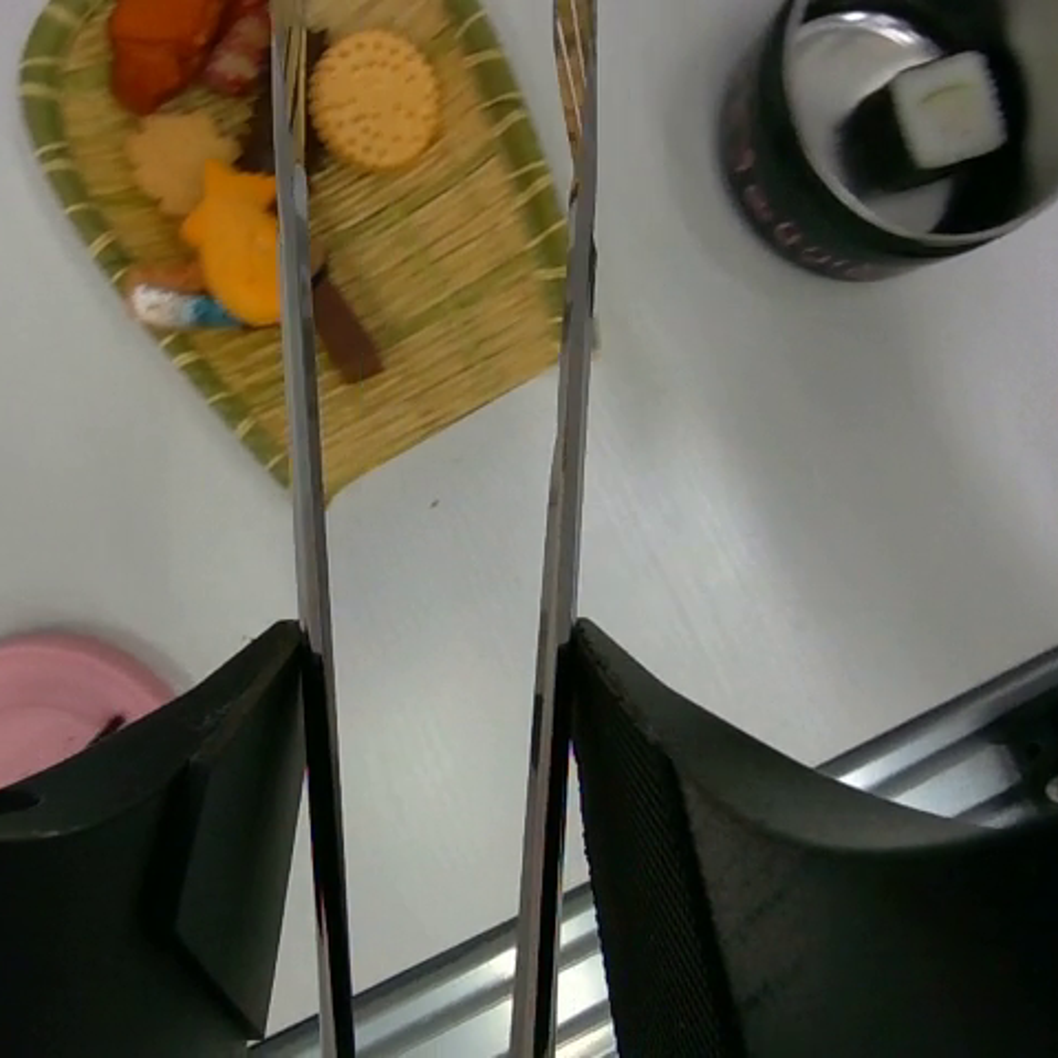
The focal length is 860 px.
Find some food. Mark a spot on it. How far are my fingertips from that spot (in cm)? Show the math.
Where the fingertips would meet: at (433, 641), depth: about 14.9 cm
Food: at (375, 98), depth: about 31.2 cm
Forward = object depth - fingertip depth = 31.2 - 14.9 = 16.3 cm
Right of the fingertips: about -2.0 cm
Down from the fingertips: about -17.7 cm
Straight-line distance = sqrt(forward^2 + right^2 + down^2) = sqrt(16.3^2 + (-2.0)^2 + (-17.7)^2) = 24.1 cm
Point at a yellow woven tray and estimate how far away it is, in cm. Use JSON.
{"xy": [448, 247], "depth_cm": 33.1}
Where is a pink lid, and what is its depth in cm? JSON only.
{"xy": [16, 706], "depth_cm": 32.5}
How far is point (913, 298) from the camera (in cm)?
36.2
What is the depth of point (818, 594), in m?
0.363
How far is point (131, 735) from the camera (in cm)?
9.5
